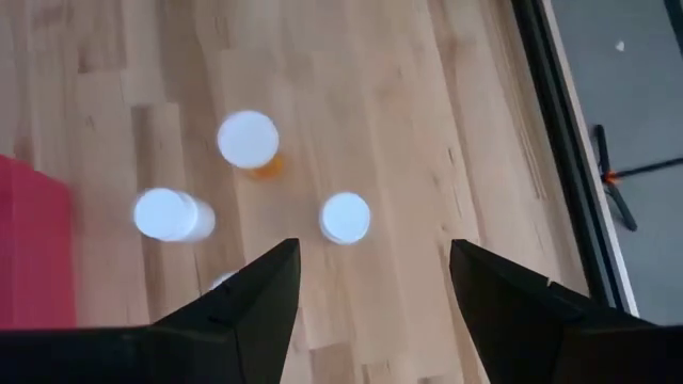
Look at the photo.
Horizontally speaking, is the white bottle located at (174, 218) right of the tool tip? no
Horizontally speaking, is the white cap located at (248, 132) right of the tool tip? no
In the direction the gripper is pointing, how far off is the white bottle located at (174, 218)? 0.129 m
how far do the fingers have to go forward to get to the white cap located at (248, 132) 0.168 m
